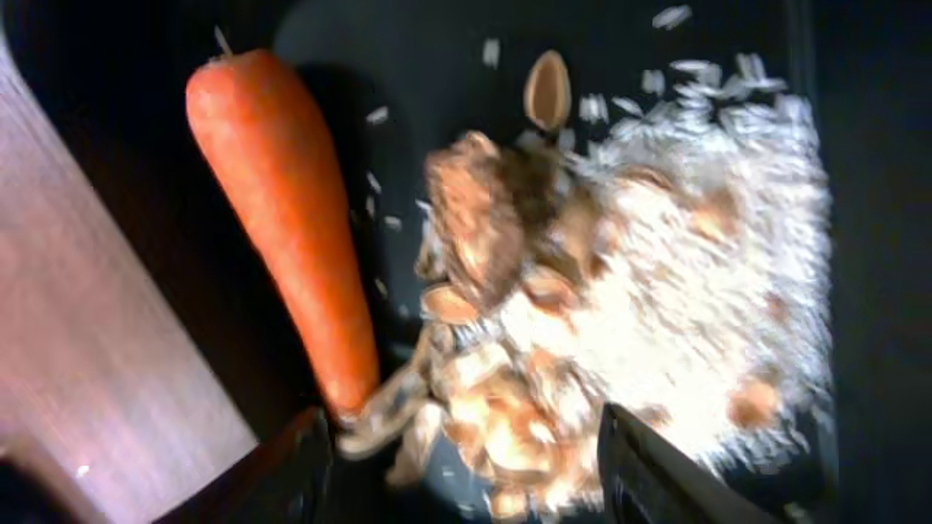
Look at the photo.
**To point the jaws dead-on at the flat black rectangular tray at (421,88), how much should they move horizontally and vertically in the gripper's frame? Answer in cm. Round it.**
Move 1 centimeter left and 6 centimeters up.

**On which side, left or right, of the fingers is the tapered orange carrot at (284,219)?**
left

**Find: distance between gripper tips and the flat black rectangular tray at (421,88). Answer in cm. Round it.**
Approximately 9 centimeters.

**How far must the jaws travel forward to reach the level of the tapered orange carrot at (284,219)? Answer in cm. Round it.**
5 centimeters from the fingertips.

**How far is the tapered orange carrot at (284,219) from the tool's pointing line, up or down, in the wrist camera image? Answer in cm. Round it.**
Around 3 centimeters up, I think.

